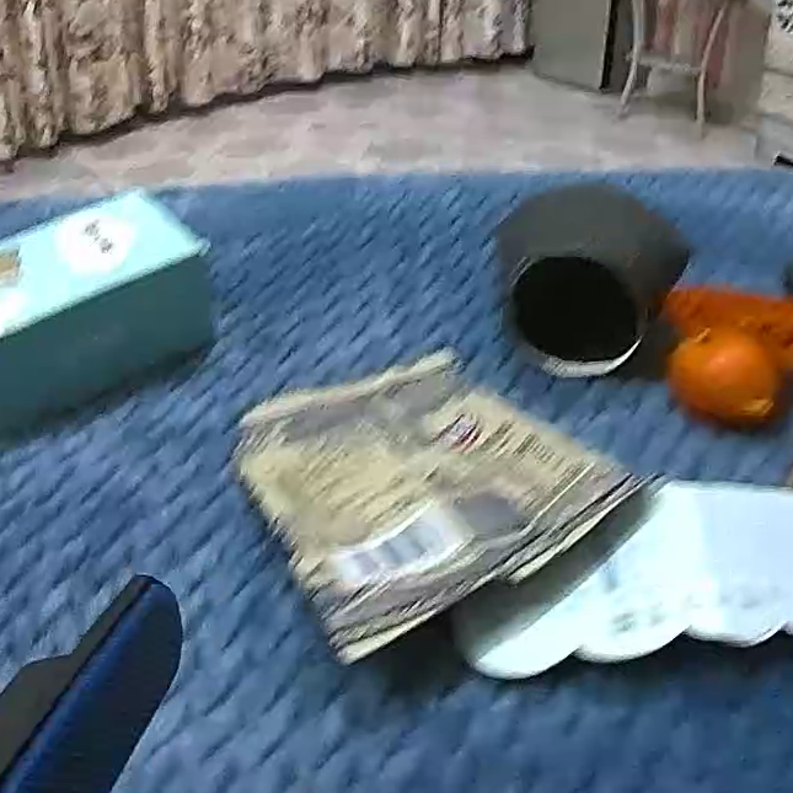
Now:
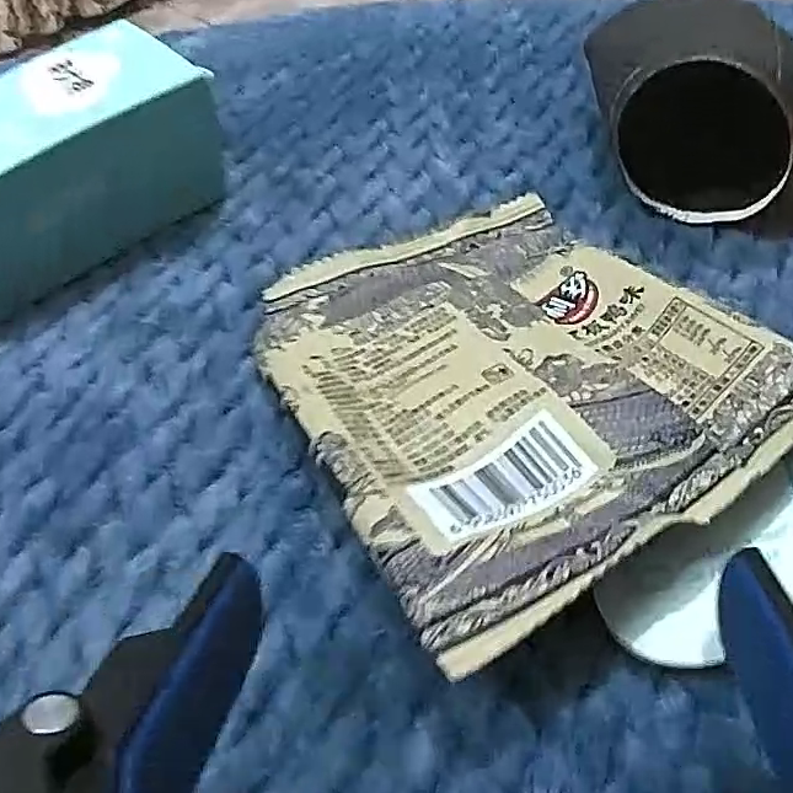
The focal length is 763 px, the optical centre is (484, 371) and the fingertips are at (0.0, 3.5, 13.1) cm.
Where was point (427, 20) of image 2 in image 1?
[379, 198]
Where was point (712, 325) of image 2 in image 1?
[556, 451]
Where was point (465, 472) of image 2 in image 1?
[372, 543]
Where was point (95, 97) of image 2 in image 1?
[117, 260]
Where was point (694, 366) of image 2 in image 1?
[537, 480]
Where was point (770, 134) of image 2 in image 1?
[624, 309]
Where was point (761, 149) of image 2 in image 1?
[619, 320]
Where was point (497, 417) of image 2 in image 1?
[397, 508]
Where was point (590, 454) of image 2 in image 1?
[457, 534]
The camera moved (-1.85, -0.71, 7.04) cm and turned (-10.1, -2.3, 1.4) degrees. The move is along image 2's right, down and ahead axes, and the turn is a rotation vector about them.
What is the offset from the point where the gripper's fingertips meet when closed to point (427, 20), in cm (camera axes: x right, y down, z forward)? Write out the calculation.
Match in image 1: (379, 198)
Lens distortion: too large to triangulate
Depth ≈ 31.3 cm
Right of the camera ≈ -2.6 cm
Down from the camera ≈ -15.6 cm
Offset = (right, down, depth) - fingertips = (-2.6, -15.6, 31.3) - (0.0, 3.5, 13.1) = (-2.6, -19.1, 18.2) cm
If I closed now, would that point be between the fingertips? no
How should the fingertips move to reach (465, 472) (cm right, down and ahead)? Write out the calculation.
Match in image 1: (372, 543)
Lens distortion: too large to triangulate
Depth ≈ 13.7 cm
Right of the camera = (x - centre x) * depth / focal length = (465 - 484) * 13.7 / 763 = -0.3 cm
Down from the camera = (y - centre y) * depth / focal length = (472 - 371) * 13.7 / 763 = 1.8 cm
Offset = (right, down, depth) - fingertips = (-0.3, 1.8, 13.7) - (0.0, 3.5, 13.1) = (-0.3, -1.7, 0.6) cm
If I closed now, would that point be between the fingertips? maybe
